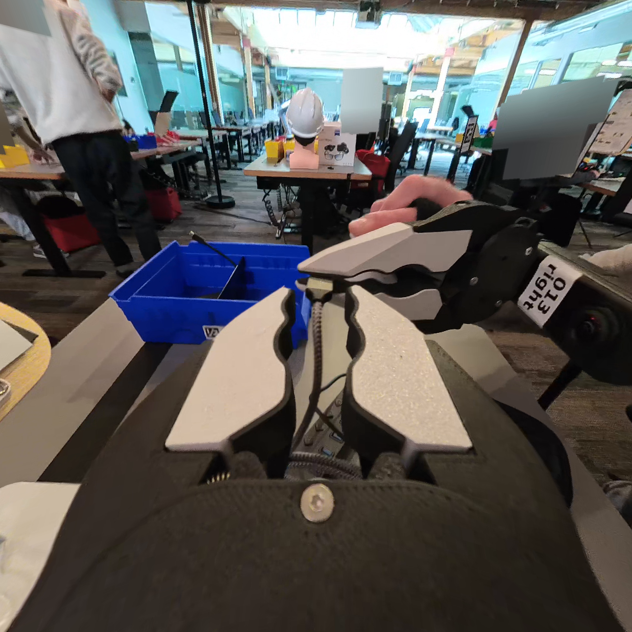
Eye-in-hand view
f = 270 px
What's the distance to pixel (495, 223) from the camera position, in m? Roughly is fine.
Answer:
0.16 meters
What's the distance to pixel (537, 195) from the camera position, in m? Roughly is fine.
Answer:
1.99 meters
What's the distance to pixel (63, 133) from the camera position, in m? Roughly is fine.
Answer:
1.53 meters
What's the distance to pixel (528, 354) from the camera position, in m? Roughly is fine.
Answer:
1.55 meters
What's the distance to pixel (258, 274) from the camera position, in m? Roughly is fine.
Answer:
0.60 meters
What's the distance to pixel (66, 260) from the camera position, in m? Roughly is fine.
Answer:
2.31 meters
